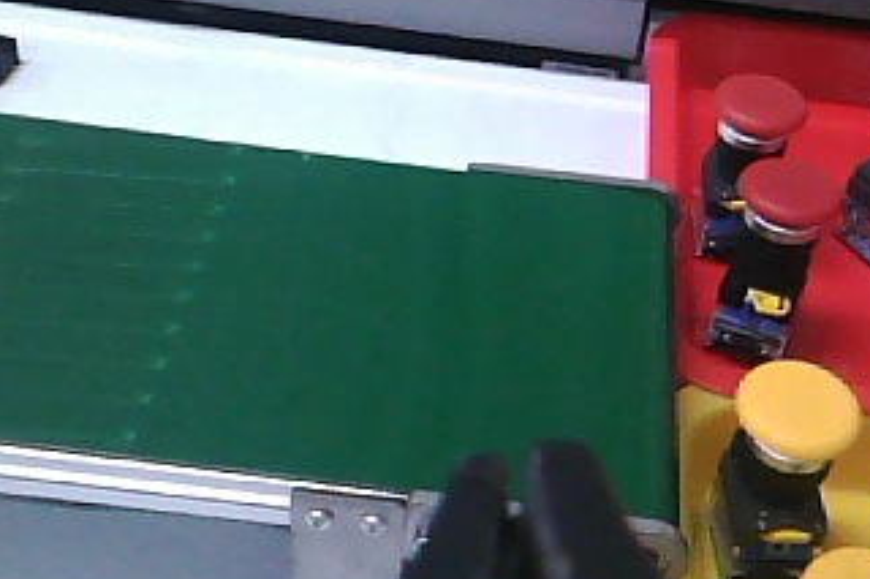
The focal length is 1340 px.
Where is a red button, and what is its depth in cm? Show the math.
Position in the image: (757, 104)
Endpoints: (716, 107), (806, 107)
Size in the image = 806 - 716 = 90 px
Actual size ≈ 3.6 cm
Depth = focal length · actual size / size in the image = 1340 · 3.6 / 90 = 53.6 cm
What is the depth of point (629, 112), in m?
0.65
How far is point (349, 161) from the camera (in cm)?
49.0
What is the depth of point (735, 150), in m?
0.53
